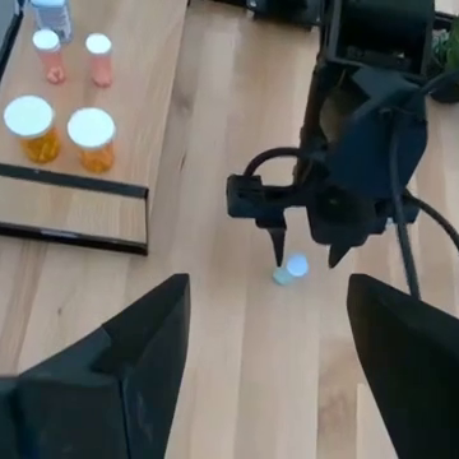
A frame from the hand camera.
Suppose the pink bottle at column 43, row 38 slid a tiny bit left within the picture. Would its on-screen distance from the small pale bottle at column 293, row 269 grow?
yes
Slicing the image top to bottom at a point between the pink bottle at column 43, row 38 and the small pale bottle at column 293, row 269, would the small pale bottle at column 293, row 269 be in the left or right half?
right
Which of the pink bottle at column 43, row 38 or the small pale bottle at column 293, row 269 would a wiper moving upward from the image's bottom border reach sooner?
the small pale bottle
